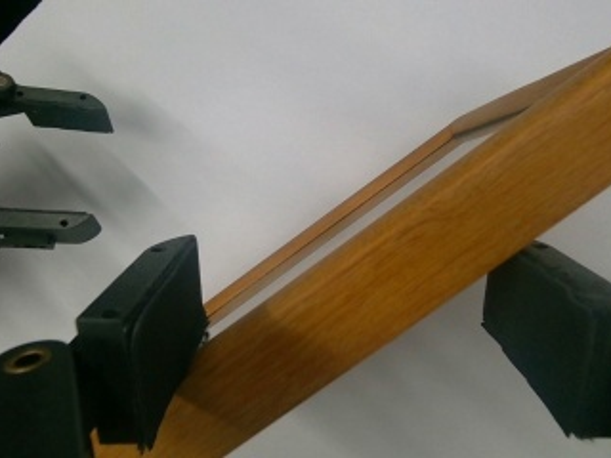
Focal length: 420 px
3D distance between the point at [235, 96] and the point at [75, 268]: 13.9 centimeters.
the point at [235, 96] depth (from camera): 24.9 centimeters.
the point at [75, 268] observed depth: 24.5 centimeters.
